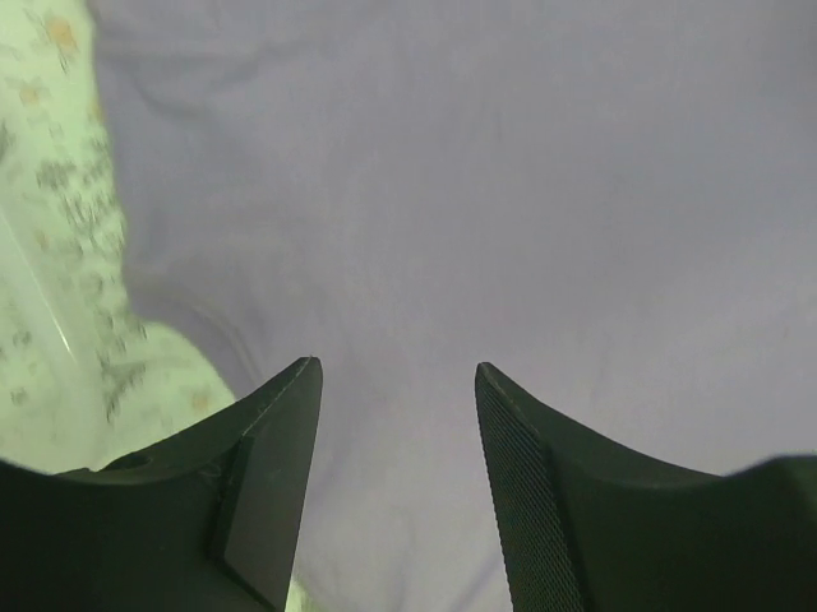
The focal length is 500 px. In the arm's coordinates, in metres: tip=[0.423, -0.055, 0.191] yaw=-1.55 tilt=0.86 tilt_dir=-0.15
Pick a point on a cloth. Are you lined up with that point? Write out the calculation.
Cloth: pixel (406, 191)
Where the gripper would land if lowered vertically: (345, 330)
Gap right in the image: about 0.040 m
Gap up in the image: about 0.089 m
Image right, in the arm's axes = (cos(yaw), sin(yaw)) = (cos(-1.55), sin(-1.55)) = (0.021, -1.000)
Image up, in the arm's axes = (-sin(yaw), cos(yaw)) = (1.000, 0.021)
Move = gap right * image right + gap up * image up = 0.040 * (0.021, -1.000) + 0.089 * (1.000, 0.021) = (0.090, -0.038) m
New position = tip + move = (0.423, -0.055) + (0.090, -0.038) = (0.513, -0.093) m
Distance to move = sqrt(0.090^2 + (-0.038)^2) = 0.098 m
Lined up (within 0.02 m)? 0.098 >= 0.02, so no
